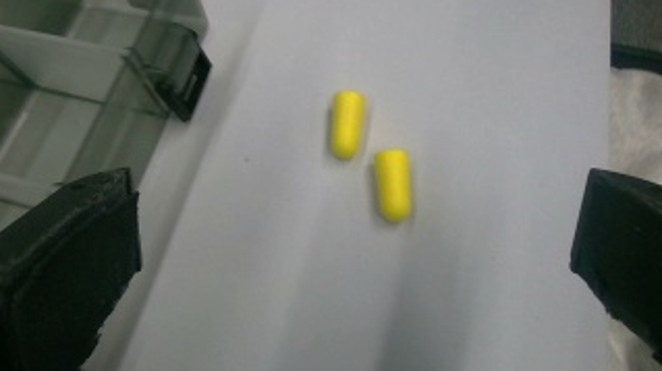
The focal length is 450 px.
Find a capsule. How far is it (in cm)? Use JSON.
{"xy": [391, 160], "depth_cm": 15.8}
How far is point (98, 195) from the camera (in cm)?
7.3
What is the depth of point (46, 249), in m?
0.060
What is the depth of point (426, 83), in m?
0.185
